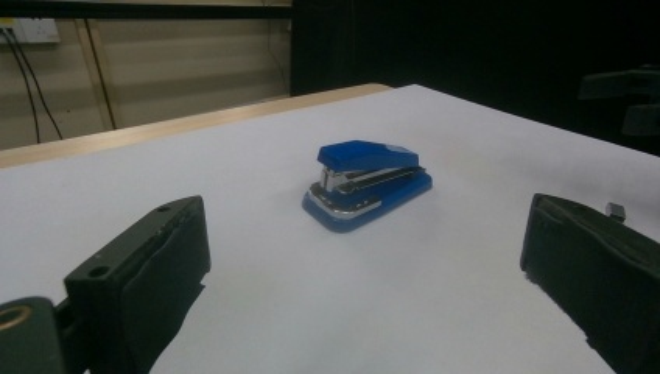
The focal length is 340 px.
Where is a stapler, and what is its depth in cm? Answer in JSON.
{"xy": [374, 176], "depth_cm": 30.2}
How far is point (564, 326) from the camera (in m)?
0.214
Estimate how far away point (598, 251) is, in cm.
6.8
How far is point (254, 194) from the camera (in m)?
0.309
